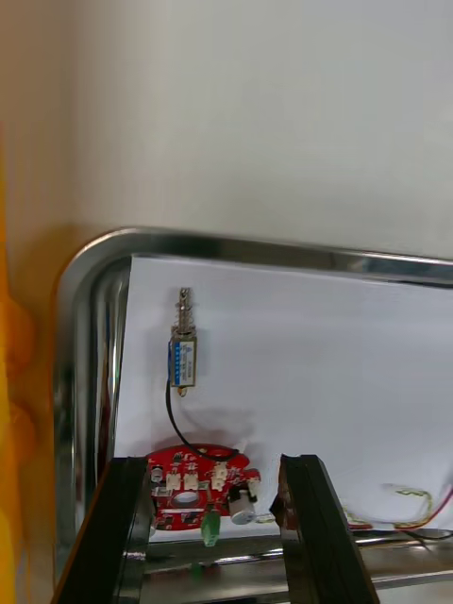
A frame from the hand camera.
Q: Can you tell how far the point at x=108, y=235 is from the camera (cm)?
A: 15.6 centimetres from the camera.
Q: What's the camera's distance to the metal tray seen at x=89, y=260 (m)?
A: The metal tray seen at x=89, y=260 sits about 0.158 metres away.
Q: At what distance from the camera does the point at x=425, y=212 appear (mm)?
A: It's 215 millimetres away.
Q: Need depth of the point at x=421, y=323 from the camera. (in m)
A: The camera is 0.239 metres from the point at x=421, y=323.
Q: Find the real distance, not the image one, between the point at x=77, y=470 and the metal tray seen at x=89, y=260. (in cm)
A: Approximately 12.4 centimetres.
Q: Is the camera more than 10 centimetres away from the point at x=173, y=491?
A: Yes
